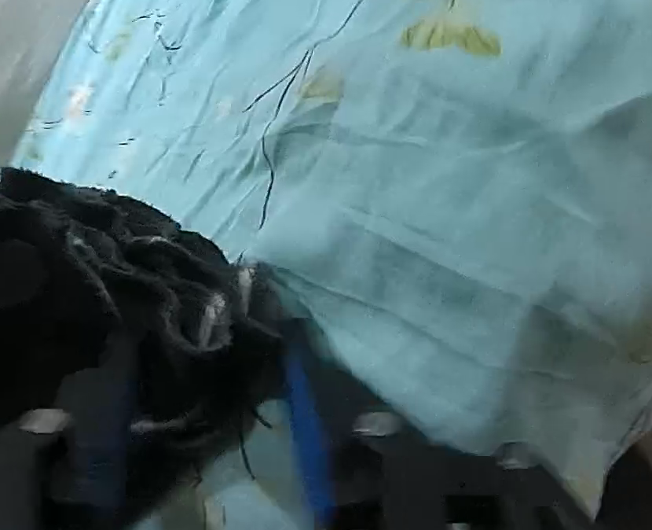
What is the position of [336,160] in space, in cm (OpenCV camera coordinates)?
(0.3, -2.7, 12.2)

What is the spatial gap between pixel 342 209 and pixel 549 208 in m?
0.05

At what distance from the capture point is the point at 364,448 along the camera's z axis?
8.2 centimetres

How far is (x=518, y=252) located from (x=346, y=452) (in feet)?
0.16

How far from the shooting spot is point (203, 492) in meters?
0.12

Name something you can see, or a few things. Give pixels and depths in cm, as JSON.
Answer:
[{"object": "quilt", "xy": [449, 42], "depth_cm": 10.4}, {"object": "white headboard cushion", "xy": [25, 2], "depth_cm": 52.5}]

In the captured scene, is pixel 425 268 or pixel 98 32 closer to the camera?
pixel 425 268

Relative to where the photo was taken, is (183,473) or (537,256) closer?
(537,256)

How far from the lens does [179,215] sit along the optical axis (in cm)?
18.8

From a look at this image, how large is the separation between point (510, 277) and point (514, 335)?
1.1 cm

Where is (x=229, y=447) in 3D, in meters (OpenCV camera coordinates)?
(-0.024, 0.050, 0.122)

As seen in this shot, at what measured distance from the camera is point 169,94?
0.28 metres

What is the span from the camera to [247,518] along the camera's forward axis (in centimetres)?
11.4

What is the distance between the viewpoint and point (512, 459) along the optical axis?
0.08 meters

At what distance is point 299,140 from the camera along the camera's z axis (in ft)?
0.45

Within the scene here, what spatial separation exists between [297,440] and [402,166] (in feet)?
0.20

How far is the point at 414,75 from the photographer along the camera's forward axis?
106 millimetres
